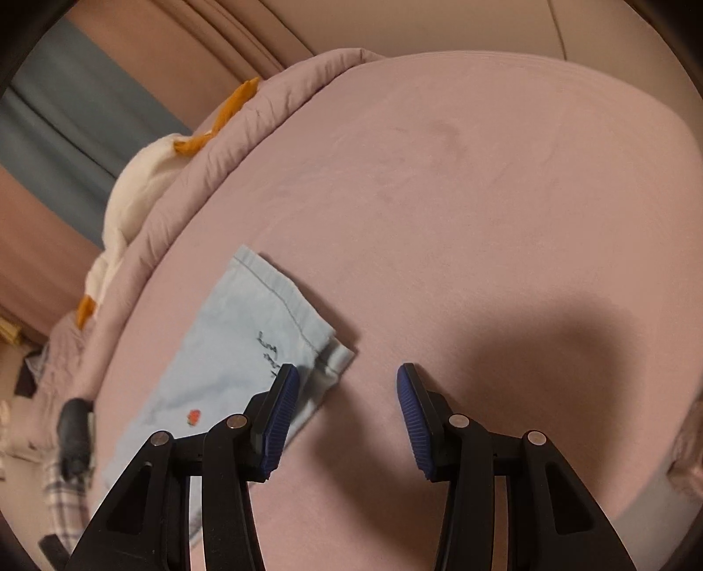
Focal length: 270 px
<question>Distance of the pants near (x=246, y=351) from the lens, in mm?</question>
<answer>about 166 millimetres</answer>
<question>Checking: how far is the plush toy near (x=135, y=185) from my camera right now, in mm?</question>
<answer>about 495 millimetres</answer>
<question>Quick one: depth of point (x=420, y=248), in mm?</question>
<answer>about 137 millimetres</answer>
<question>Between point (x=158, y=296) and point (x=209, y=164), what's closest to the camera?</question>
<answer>point (x=158, y=296)</answer>
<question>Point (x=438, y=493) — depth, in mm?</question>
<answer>about 82 millimetres</answer>
